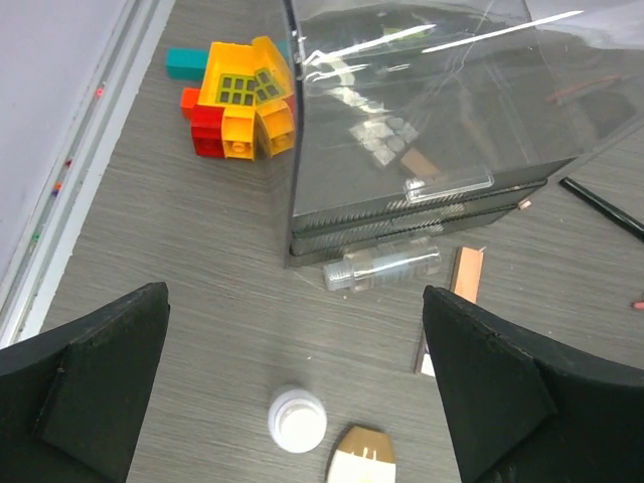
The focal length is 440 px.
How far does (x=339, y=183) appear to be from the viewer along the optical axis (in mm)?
312

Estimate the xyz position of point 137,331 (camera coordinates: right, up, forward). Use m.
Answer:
(-0.052, -0.026, 0.120)

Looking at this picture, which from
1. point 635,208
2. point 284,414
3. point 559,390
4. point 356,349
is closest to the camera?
point 559,390

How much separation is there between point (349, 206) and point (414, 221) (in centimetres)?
10.3

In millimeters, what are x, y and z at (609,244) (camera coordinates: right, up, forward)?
(331, -3, 513)

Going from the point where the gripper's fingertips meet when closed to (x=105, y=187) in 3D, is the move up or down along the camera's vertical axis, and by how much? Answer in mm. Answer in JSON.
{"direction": "up", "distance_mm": 78}

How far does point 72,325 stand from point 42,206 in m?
0.450

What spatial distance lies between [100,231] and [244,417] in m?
0.245

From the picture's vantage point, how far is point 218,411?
16.39 inches

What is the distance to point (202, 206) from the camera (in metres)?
0.472

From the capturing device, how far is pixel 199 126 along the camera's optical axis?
1.432ft

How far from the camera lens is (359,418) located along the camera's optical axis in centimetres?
42.9

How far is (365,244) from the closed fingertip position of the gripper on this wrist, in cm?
28.7

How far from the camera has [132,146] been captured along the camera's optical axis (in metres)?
0.483

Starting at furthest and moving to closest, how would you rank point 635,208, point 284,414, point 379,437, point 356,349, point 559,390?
point 635,208 → point 356,349 → point 379,437 → point 284,414 → point 559,390

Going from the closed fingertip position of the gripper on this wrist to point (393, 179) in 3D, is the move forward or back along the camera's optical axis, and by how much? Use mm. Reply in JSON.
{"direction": "forward", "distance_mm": 171}

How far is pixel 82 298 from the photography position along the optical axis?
43.1cm

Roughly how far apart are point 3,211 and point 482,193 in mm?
485

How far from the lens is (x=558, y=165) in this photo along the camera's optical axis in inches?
14.30

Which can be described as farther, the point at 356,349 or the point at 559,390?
the point at 356,349

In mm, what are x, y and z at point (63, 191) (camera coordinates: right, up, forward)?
(-288, 55, 469)

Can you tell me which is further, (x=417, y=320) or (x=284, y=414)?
(x=417, y=320)

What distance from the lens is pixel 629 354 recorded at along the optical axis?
1.567 feet

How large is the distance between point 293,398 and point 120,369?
204mm

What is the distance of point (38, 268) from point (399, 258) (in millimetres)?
376

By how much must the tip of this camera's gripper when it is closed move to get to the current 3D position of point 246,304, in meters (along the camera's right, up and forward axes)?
(-0.070, -0.047, 0.299)

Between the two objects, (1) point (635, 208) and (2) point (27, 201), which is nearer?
(2) point (27, 201)
